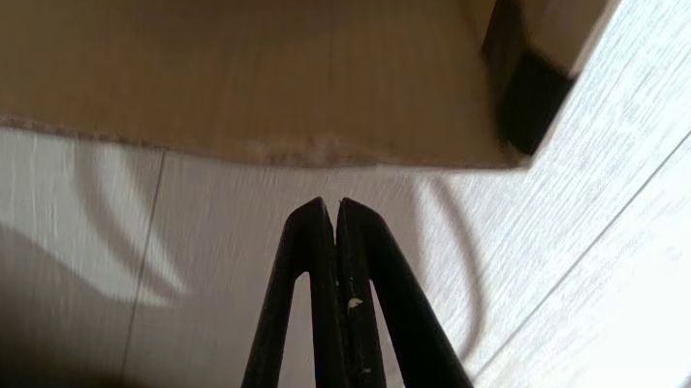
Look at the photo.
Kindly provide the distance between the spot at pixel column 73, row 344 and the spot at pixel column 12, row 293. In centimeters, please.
4.9 cm

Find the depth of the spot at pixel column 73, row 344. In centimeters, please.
34.3 cm

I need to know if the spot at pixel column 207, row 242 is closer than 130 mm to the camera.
No

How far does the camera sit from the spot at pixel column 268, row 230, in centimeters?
29.4 cm

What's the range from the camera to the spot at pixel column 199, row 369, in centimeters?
36.1 cm

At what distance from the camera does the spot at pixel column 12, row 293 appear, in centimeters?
31.6 cm

